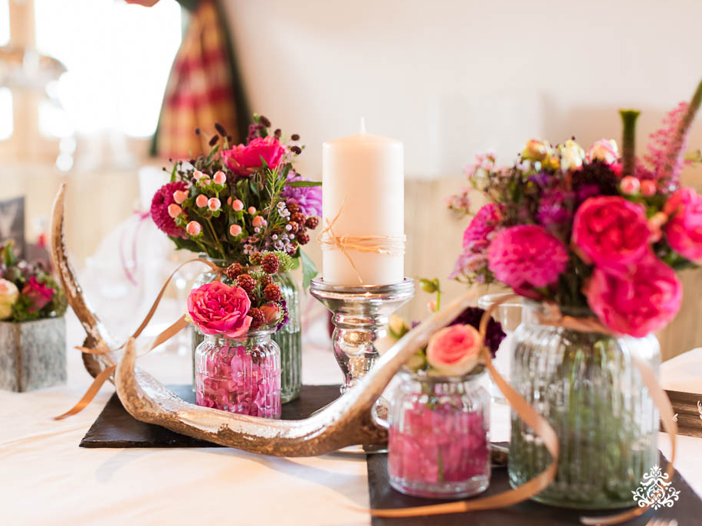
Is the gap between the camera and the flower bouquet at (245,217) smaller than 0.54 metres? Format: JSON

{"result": false}

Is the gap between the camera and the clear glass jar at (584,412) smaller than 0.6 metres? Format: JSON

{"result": false}

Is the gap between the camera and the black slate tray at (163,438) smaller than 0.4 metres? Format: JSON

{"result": false}

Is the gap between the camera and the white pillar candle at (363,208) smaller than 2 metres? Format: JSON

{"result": true}

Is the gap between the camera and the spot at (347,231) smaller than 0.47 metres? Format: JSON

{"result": false}

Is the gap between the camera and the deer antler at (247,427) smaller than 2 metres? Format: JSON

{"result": true}

